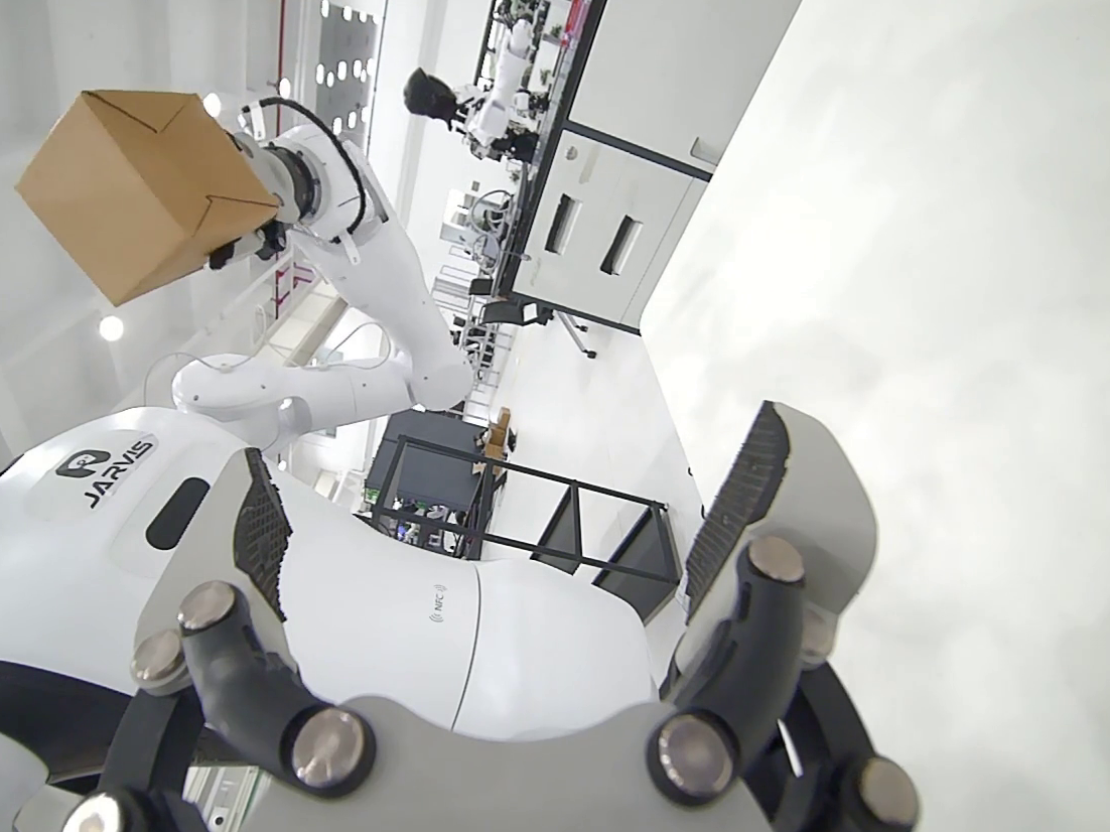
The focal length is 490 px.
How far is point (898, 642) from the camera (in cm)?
26.8
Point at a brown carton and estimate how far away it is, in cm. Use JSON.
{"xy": [136, 182], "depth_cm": 22.4}
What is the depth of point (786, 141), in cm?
52.0
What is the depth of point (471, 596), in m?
0.458
